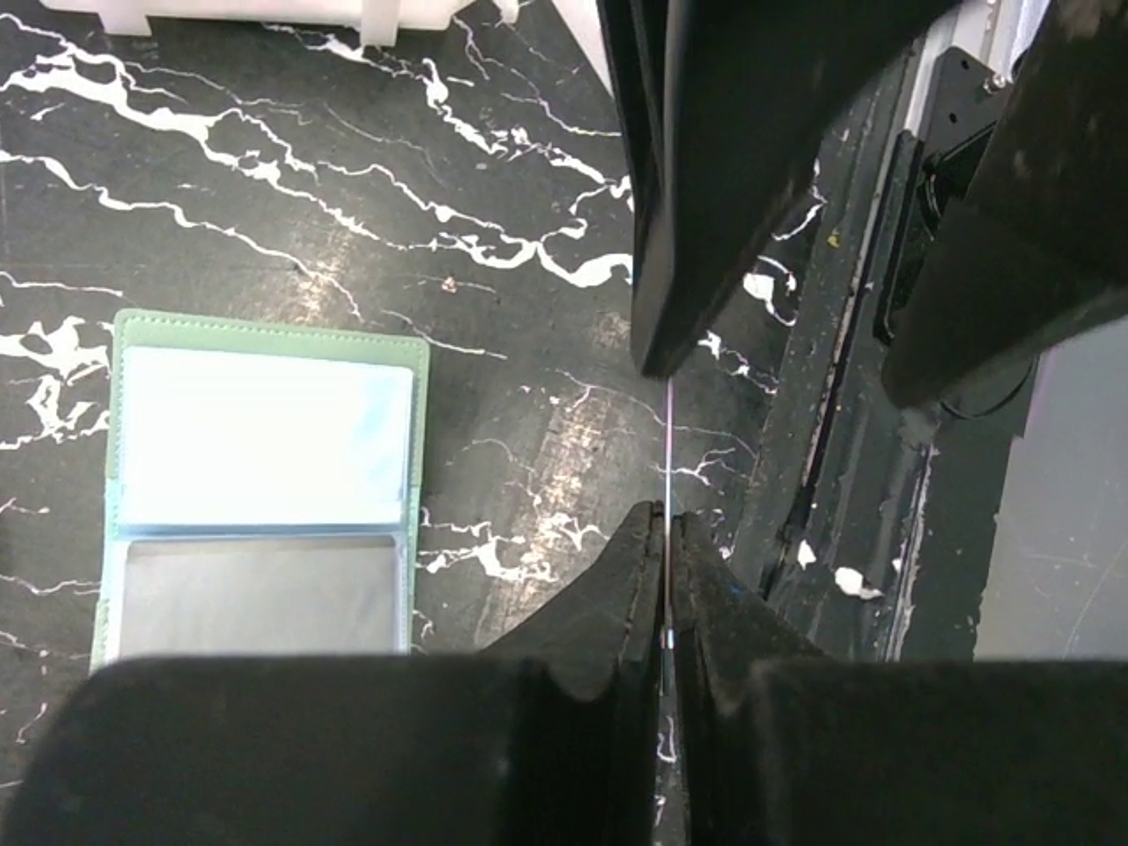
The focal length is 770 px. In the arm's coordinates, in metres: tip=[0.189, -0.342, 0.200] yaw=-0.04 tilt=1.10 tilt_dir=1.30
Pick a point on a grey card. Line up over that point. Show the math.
Grey card: pixel (231, 594)
Where the gripper would land: (486, 542)
Offset right in the picture ≈ -0.090 m
Offset up in the picture ≈ -0.020 m
Picture right, in the arm's axes = (cos(yaw), sin(yaw)) = (cos(-0.04), sin(-0.04)) = (0.999, -0.040)
Picture up, in the arm's axes = (-sin(yaw), cos(yaw)) = (0.040, 0.999)
Move = offset right · picture right + offset up · picture up = -0.090 · (0.999, -0.040) + (-0.020) · (0.040, 0.999) = (-0.091, -0.016) m
New position = tip + move = (0.189, -0.342) + (-0.091, -0.016) = (0.098, -0.358) m
Distance to move = √((-0.091)² + (-0.016)²) = 0.092 m
Lined up before moving (within 0.02 m)? 0.092 ≥ 0.02, so no
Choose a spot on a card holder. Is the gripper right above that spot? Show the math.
Card holder: pixel (263, 462)
Where the gripper would land: (486, 542)
Offset right in the picture ≈ -0.084 m
Offset up in the picture ≈ 0.027 m
Picture right, in the arm's axes = (cos(yaw), sin(yaw)) = (cos(-0.04), sin(-0.04)) = (0.999, -0.040)
Picture up, in the arm's axes = (-sin(yaw), cos(yaw)) = (0.040, 0.999)
Move = offset right · picture right + offset up · picture up = -0.084 · (0.999, -0.040) + 0.027 · (0.040, 0.999) = (-0.083, 0.030) m
New position = tip + move = (0.189, -0.342) + (-0.083, 0.030) = (0.106, -0.312) m
Distance to move = √((-0.083)² + 0.030²) = 0.088 m
Lined up (within 0.02 m)? 0.088 ≥ 0.02, so no
